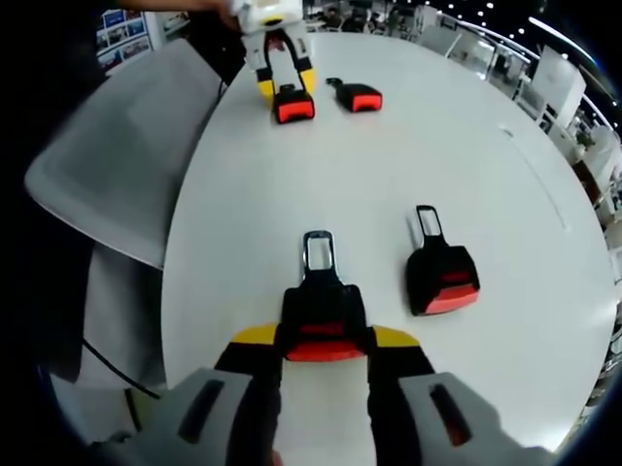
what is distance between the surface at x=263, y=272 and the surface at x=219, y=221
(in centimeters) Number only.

6.6

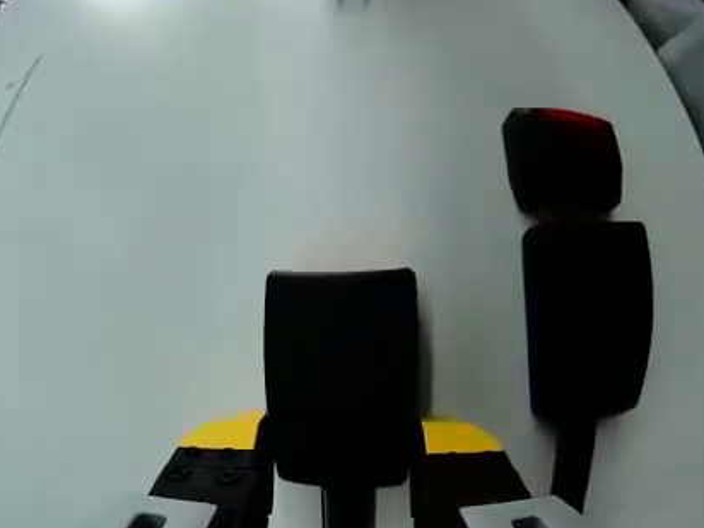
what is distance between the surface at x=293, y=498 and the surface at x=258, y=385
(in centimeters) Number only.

5.1

